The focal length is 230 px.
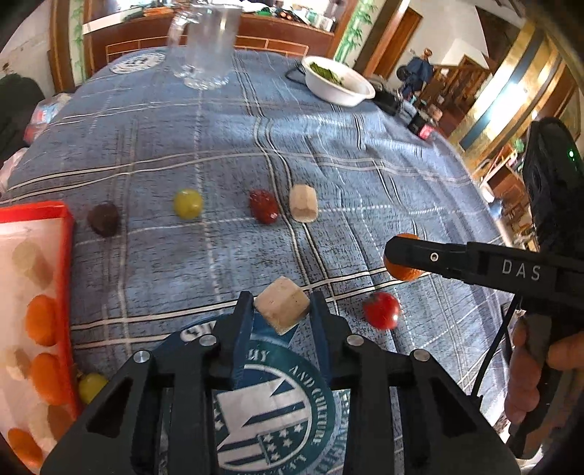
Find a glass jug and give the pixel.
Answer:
(204,44)

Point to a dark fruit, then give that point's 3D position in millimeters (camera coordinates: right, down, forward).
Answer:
(104, 218), at (-137, -16, 134)

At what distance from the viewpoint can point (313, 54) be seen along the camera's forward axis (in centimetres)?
81.5

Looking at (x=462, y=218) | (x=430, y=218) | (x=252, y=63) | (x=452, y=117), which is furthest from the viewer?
(x=452, y=117)

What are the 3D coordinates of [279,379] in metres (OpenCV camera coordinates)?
(-0.001, 0.095, 0.133)

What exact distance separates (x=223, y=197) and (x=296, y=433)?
0.649ft

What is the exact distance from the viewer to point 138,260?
0.472 feet

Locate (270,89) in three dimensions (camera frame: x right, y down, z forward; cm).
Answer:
(-1.9, -26.1, 32.8)

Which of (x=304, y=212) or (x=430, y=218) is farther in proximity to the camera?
(x=430, y=218)

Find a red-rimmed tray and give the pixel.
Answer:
[55, 292]

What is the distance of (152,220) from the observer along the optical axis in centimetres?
16.2

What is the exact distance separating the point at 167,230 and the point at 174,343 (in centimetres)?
8.7

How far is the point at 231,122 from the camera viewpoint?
227 millimetres

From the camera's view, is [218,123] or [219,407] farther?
[218,123]

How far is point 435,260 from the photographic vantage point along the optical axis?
0.107 metres

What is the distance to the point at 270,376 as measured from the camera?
0.132 metres

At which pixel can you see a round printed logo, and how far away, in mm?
[274,402], 123 mm

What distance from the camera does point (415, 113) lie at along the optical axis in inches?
15.97

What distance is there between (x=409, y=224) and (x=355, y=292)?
0.409 ft

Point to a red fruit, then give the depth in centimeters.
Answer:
(264, 206), 18.2 centimeters

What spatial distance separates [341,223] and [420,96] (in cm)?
353.6

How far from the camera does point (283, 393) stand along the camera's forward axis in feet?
0.420

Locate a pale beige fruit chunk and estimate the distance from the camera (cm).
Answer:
[282, 305], 11.0 cm
